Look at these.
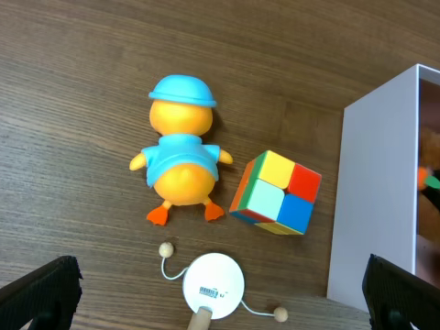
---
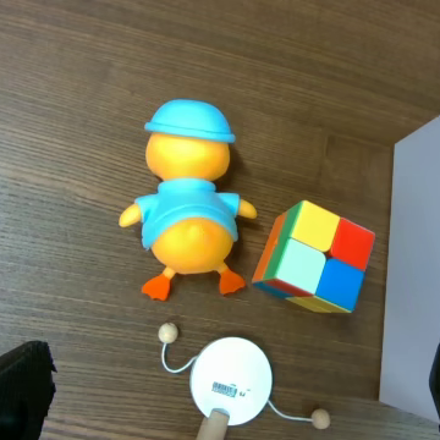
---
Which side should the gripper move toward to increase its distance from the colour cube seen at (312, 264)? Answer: left
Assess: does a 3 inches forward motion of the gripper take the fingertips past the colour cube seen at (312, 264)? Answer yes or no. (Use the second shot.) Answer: no
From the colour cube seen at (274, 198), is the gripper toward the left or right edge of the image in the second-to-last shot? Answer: left
